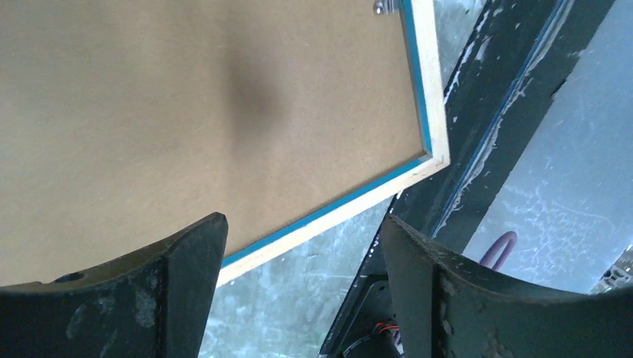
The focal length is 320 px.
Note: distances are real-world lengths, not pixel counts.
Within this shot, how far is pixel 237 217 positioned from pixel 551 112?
0.954ft

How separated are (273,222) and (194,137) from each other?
0.284ft

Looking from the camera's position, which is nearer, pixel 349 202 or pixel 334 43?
pixel 334 43

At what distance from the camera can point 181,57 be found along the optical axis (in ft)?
0.565

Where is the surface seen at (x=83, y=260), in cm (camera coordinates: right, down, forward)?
(-15.2, 5.2, 20.9)

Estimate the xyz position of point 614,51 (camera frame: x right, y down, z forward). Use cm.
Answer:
(26.3, -11.4, 28.1)

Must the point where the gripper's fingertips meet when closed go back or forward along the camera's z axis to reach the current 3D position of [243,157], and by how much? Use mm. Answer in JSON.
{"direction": "forward", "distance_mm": 59}

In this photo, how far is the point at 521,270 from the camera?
42.0 cm

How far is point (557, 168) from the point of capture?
0.336m

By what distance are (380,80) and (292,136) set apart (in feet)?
0.232

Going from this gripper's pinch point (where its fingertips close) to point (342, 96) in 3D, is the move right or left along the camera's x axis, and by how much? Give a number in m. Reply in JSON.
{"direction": "right", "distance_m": 0.024}

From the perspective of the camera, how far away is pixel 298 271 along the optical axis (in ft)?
0.928

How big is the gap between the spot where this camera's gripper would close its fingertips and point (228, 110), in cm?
8.6

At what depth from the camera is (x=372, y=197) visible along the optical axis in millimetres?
257

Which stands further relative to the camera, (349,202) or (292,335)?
(292,335)

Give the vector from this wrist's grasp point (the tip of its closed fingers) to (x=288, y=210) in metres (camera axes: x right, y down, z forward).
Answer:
(-0.014, 0.005, 0.093)

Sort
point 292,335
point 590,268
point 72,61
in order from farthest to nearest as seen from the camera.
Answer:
1. point 590,268
2. point 292,335
3. point 72,61

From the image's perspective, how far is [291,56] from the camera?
19.0 cm

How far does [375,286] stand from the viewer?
12.52 inches

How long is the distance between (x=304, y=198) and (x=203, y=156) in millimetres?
80

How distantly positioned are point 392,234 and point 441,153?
0.159m

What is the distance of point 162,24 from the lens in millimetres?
162

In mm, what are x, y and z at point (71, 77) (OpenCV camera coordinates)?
(-122, -52, 160)

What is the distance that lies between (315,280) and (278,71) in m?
0.190

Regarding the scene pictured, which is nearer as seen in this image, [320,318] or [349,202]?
[349,202]

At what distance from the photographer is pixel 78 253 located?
205 millimetres

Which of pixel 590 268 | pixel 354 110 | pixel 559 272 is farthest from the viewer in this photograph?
pixel 590 268
